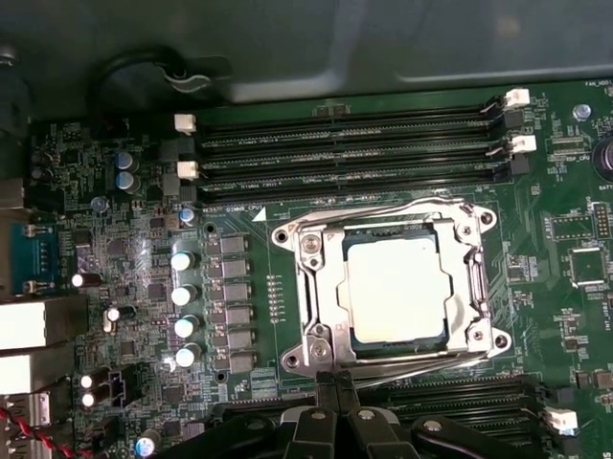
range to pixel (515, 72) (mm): 171
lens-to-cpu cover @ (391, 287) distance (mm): 163
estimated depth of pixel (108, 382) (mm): 156
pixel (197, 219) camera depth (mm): 171
